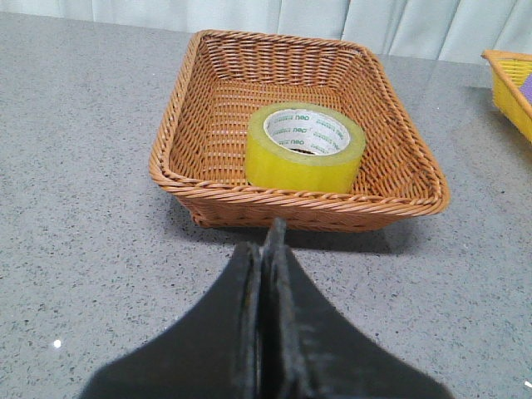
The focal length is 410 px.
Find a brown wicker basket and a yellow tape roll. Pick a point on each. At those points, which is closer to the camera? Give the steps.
Brown wicker basket: at (235, 72), depth ≈ 56.4 cm
Yellow tape roll: at (303, 145), depth ≈ 43.8 cm
Depths: 43.8 < 56.4
Closer: yellow tape roll
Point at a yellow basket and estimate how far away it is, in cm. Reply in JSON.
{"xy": [510, 66], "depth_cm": 61.2}
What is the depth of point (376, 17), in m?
0.709
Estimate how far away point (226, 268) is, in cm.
10.2
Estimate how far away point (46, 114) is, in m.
0.465
